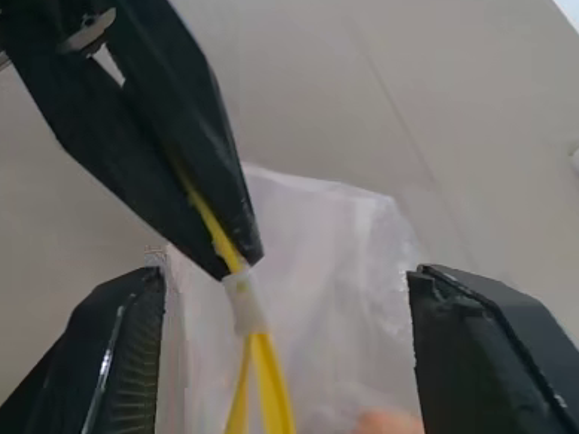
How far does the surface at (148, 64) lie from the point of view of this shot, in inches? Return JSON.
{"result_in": 4.5}
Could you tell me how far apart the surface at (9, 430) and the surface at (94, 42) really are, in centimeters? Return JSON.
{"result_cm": 9.1}
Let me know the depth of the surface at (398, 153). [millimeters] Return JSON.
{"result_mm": 342}
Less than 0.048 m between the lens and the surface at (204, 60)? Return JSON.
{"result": false}
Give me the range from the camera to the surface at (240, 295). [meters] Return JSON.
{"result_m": 0.120}
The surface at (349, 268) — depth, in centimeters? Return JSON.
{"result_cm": 25.2}
